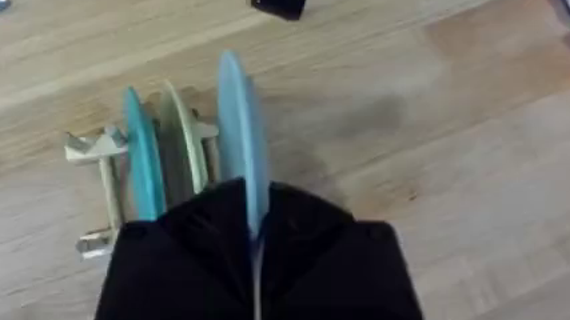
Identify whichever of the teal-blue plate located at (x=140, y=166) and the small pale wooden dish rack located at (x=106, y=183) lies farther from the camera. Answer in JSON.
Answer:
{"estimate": "small pale wooden dish rack"}
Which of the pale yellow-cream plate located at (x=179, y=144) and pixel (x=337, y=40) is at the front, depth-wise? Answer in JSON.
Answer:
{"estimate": "pale yellow-cream plate located at (x=179, y=144)"}
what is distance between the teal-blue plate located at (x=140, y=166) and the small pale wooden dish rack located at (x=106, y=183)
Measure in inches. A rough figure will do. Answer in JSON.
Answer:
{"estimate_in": 4}
